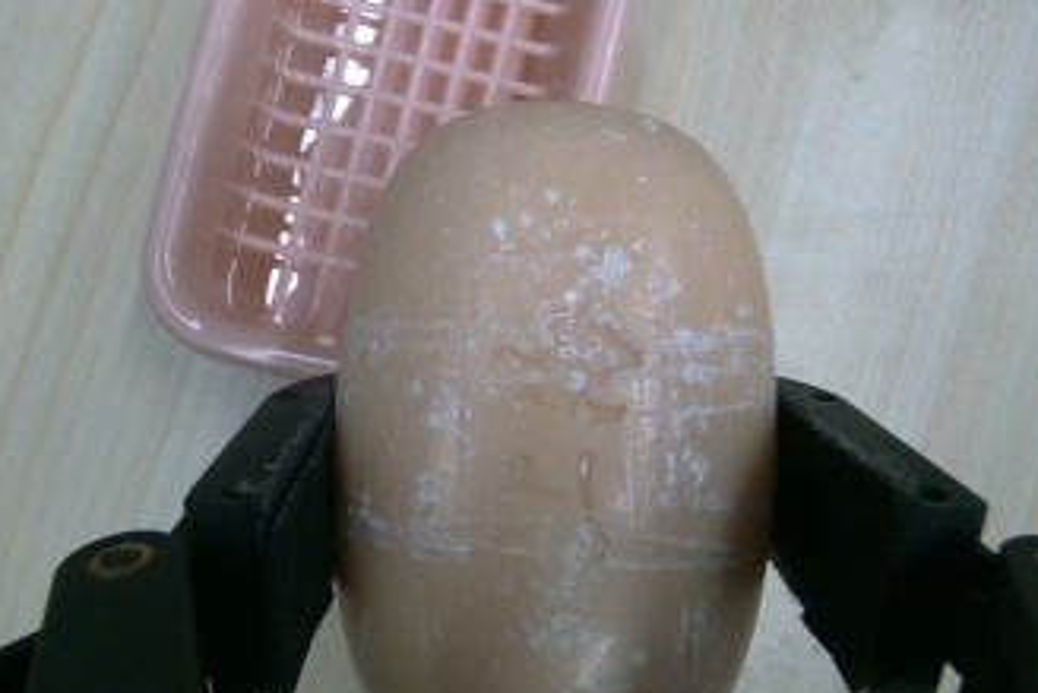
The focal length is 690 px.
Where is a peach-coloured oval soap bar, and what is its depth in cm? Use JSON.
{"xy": [558, 374], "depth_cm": 7.3}
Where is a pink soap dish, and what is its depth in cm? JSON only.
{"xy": [327, 80], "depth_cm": 16.2}
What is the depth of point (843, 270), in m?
0.169
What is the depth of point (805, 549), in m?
0.083
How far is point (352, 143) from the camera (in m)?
0.163
